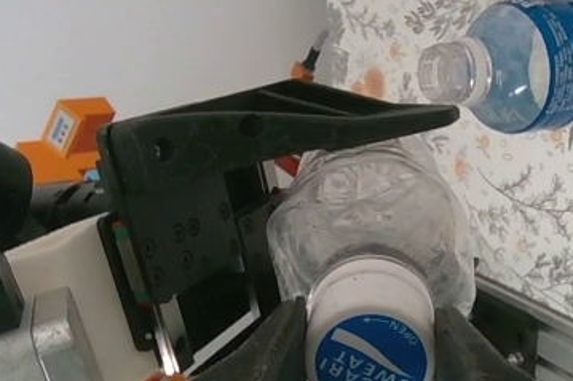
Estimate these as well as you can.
If each half of the frame held a separate inventory, which half's inventory, right or left, would be missing the bottle at x=541, y=62?
Answer: Left
Tracing a straight line with your finger from the bottle at x=541, y=62 toward the cap at x=371, y=305, do you move right or left?
Answer: Left
If this were one lens of a stereo pair, which would show the larger disparity between left and right images: the cap at x=371, y=305 or the bottle at x=541, y=62?
Answer: The cap
For which would a laser rangefinder at the camera measure a longer light flight time: the cap at x=371, y=305 or the bottle at x=541, y=62?
Answer: The bottle
